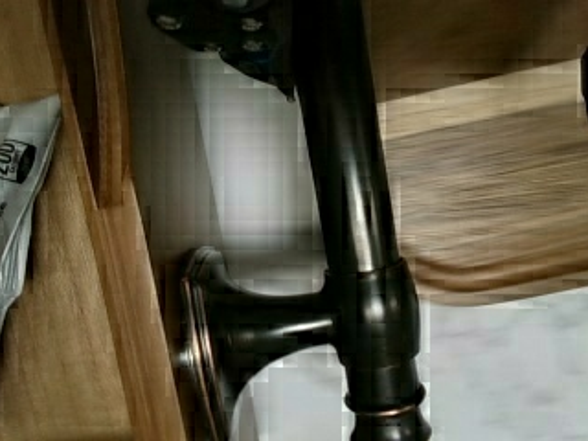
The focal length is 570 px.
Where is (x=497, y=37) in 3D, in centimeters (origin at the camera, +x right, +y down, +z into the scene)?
(7.8, -7.1, 21.5)

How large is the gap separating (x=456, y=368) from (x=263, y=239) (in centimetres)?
10.2

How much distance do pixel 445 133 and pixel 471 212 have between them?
0.034m

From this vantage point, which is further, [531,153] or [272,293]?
[272,293]

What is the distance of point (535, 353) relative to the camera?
0.806 ft

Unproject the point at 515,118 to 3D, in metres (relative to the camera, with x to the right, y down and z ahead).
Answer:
(0.087, -0.040, 0.218)

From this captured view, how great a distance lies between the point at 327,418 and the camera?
0.831ft

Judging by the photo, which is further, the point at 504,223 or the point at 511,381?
the point at 511,381

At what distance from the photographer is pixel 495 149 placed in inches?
8.68

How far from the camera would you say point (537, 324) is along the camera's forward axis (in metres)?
0.244

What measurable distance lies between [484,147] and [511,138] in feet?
0.037

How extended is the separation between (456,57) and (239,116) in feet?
0.296

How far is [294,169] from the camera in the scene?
0.785ft

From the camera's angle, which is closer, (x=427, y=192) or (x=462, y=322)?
(x=427, y=192)

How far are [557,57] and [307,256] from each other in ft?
0.418

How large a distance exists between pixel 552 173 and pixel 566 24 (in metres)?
0.057

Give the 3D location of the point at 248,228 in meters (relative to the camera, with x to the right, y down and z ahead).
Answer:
(-0.019, 0.004, 0.244)

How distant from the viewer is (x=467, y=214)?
0.738ft

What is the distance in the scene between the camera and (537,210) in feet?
0.733

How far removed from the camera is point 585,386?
247mm

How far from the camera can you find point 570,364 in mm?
246
